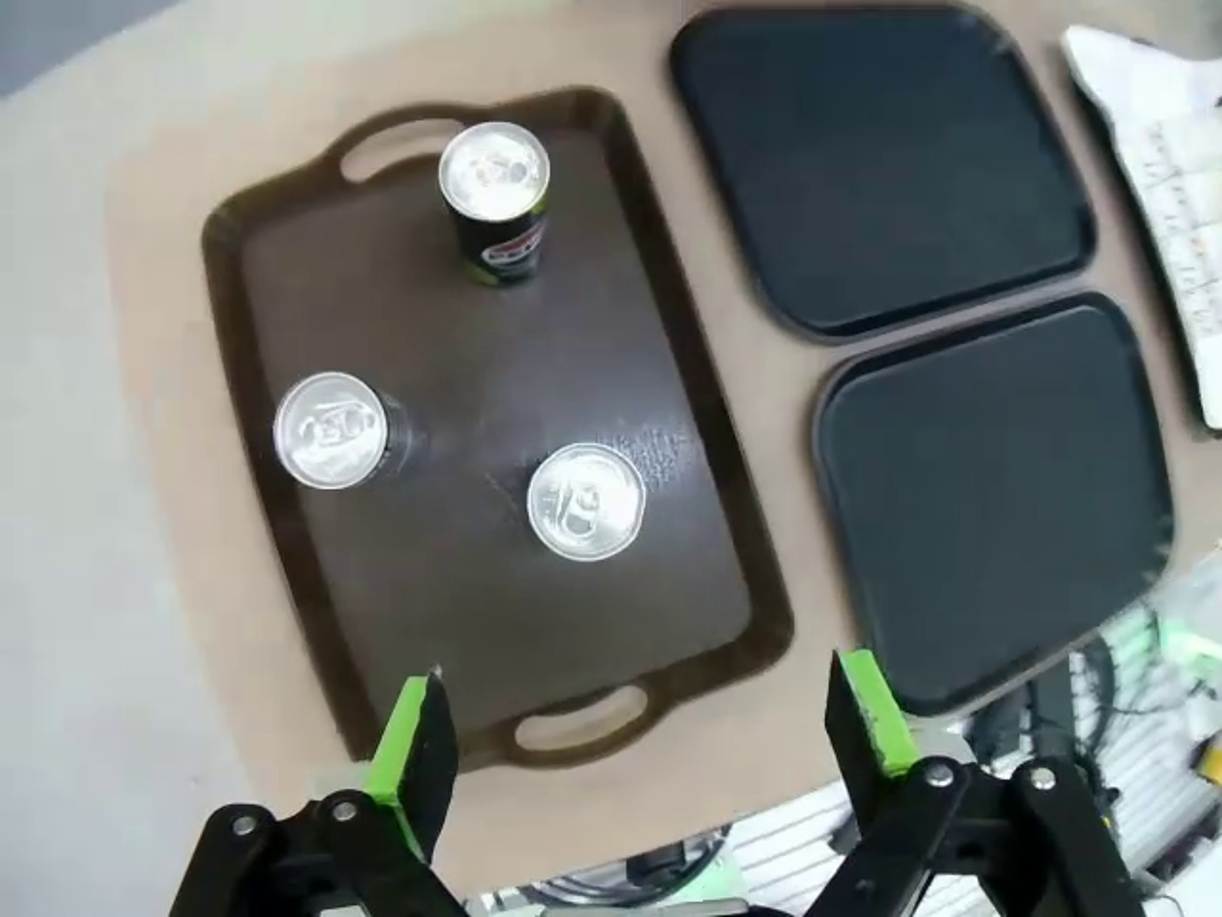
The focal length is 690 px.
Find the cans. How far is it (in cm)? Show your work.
Location: (583, 501)
Edges: (527, 503), (646, 503)
Size in the image = 646 − 527 = 119 px
True size ≈ 5.2 cm
Distance = focal length × true size ÷ size in the image = 690 × 5.2 ÷ 119 = 30.2 cm
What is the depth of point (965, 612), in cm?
45.3
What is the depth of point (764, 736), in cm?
43.9
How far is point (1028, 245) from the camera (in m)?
0.463
